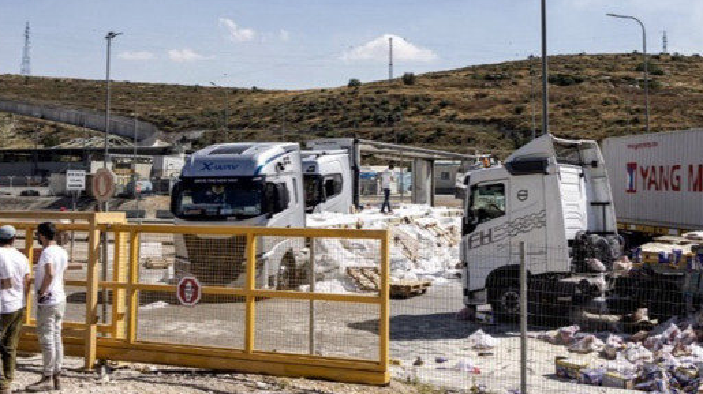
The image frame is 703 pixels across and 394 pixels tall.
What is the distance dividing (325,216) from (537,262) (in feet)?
30.1

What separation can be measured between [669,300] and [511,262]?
2.48m

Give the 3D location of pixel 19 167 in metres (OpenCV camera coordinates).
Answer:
(-26.55, -2.40, 62.53)

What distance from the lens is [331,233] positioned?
8.05 meters

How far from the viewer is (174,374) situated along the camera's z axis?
8.58 meters

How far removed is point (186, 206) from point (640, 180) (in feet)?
31.6

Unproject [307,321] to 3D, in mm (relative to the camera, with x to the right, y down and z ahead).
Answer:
(-483, 1369, 8770)

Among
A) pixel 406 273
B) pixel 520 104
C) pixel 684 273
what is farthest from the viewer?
pixel 520 104

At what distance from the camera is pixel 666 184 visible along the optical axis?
1631cm

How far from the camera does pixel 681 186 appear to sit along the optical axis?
1582 cm

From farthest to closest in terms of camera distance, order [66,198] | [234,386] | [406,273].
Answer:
1. [66,198]
2. [406,273]
3. [234,386]

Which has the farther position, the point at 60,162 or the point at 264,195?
the point at 60,162

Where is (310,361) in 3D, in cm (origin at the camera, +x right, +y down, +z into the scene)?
(-43, 171, 826)

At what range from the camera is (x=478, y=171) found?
44.8 ft

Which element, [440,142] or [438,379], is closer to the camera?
[438,379]

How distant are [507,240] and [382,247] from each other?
225 inches

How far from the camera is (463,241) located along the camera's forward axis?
1358 centimetres

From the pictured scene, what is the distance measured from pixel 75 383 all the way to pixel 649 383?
615 cm

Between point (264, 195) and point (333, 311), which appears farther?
point (264, 195)

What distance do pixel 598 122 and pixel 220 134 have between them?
34543 mm

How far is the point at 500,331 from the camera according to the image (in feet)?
41.3

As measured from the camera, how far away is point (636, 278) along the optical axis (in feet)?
42.3

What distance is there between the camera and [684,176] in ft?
51.6
